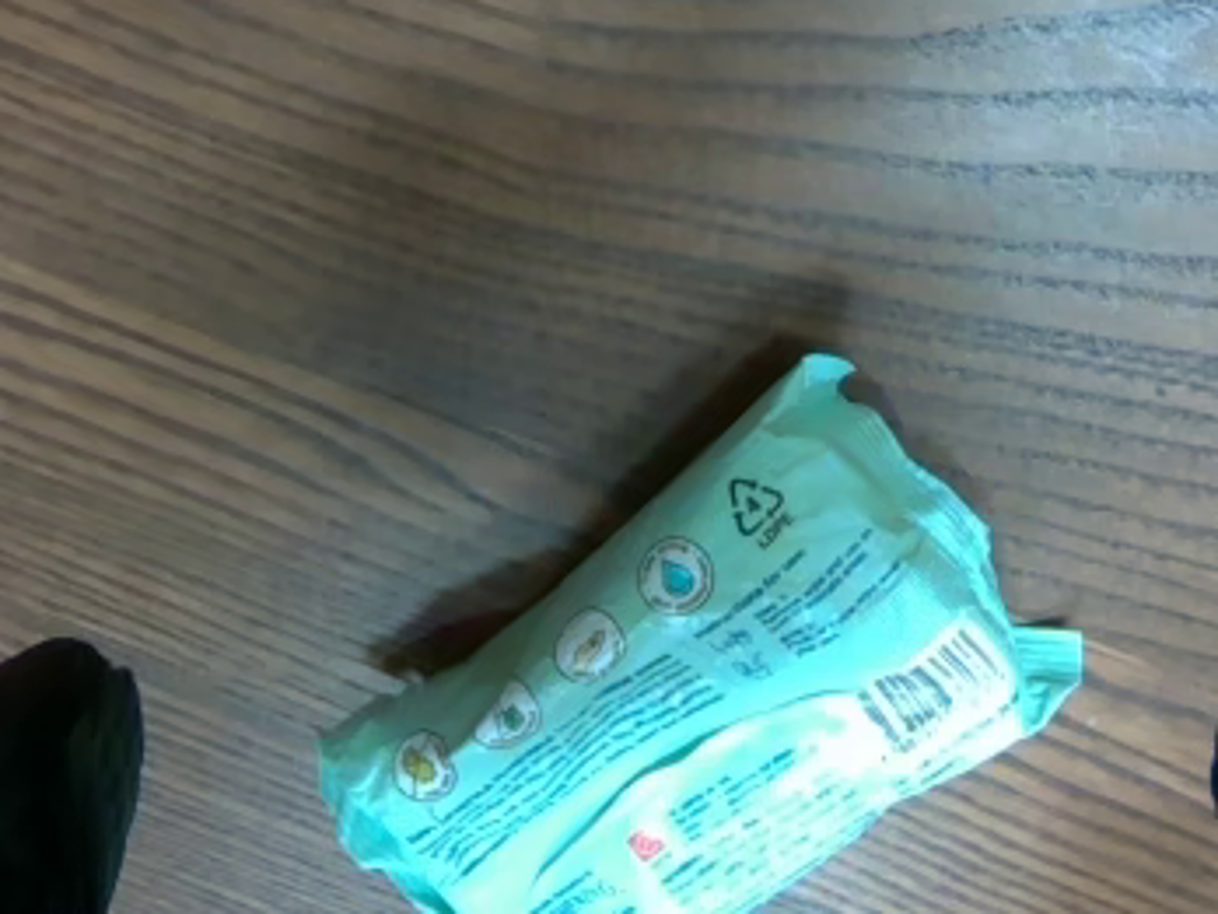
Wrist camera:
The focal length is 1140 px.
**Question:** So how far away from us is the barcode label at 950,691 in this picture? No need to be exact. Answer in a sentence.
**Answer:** In this image, the depth of the barcode label at 950,691 is roughly 8 inches.

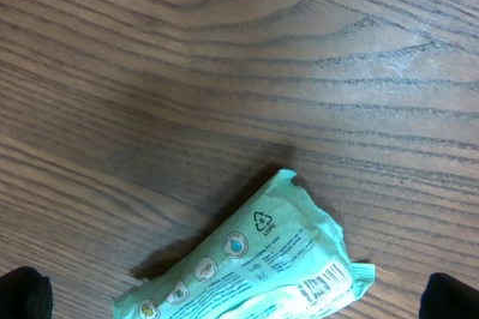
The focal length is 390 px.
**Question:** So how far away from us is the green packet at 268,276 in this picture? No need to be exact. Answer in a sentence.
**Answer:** In this image, the depth of the green packet at 268,276 is roughly 8 inches.

